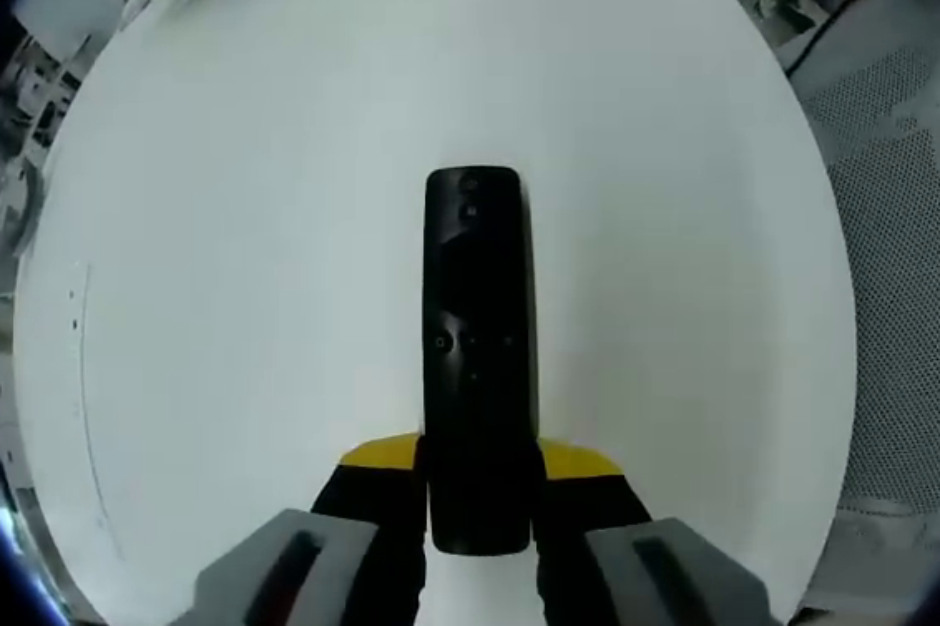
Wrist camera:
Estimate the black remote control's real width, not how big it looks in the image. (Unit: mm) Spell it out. Thirty-seven millimetres
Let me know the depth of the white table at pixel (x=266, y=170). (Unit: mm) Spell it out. One hundred fifty-seven millimetres
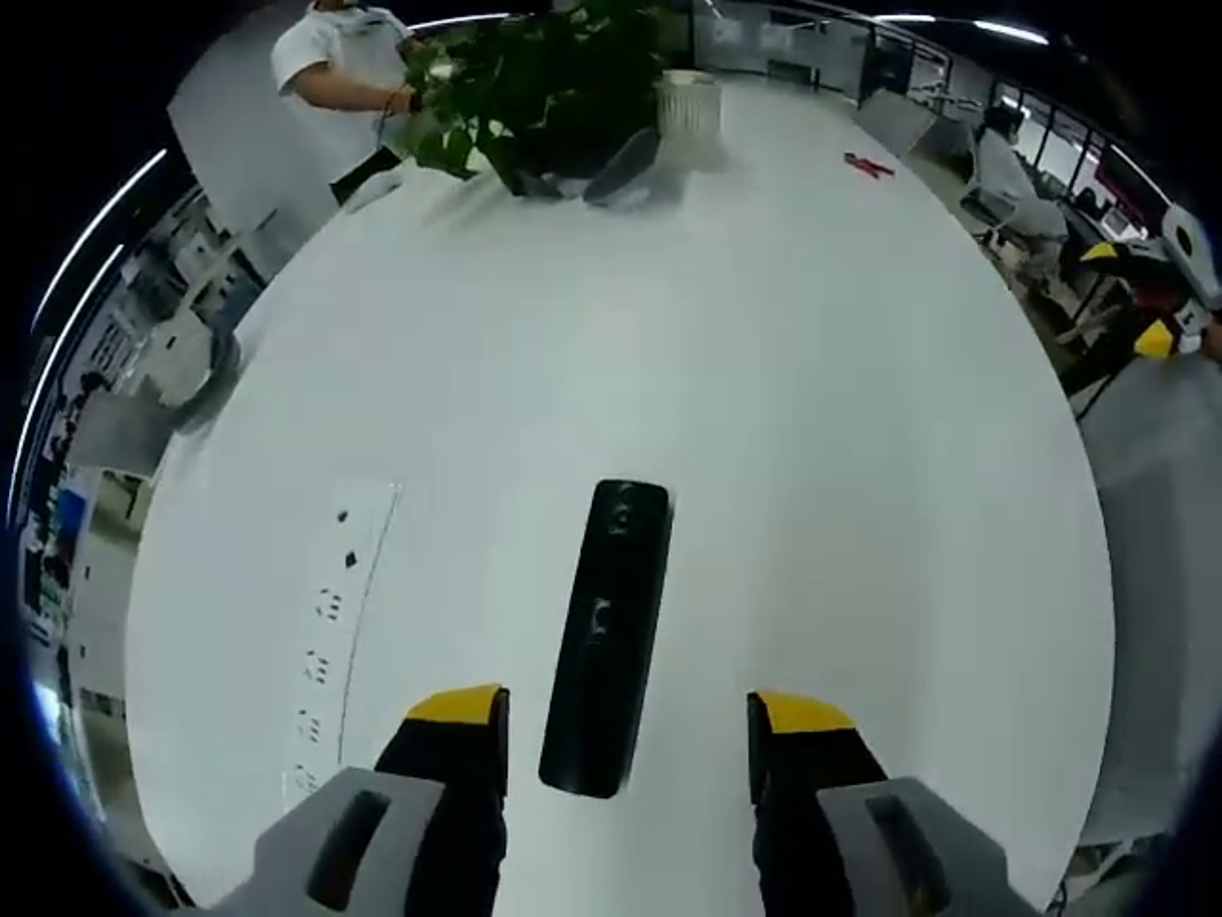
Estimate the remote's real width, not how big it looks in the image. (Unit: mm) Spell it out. Forty-one millimetres
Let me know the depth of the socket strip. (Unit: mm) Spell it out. One hundred ninety millimetres
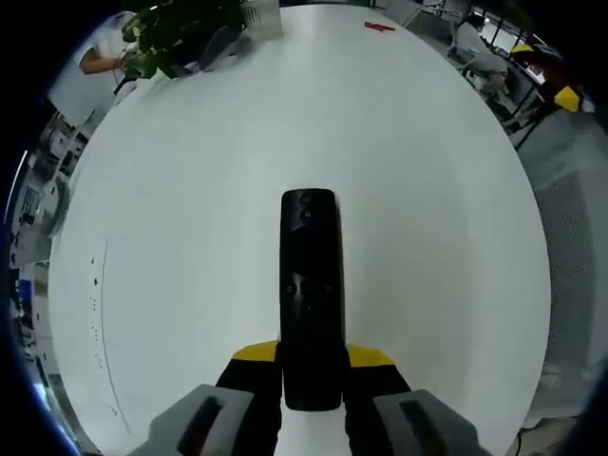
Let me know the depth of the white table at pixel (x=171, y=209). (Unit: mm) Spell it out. One hundred fifty-five millimetres
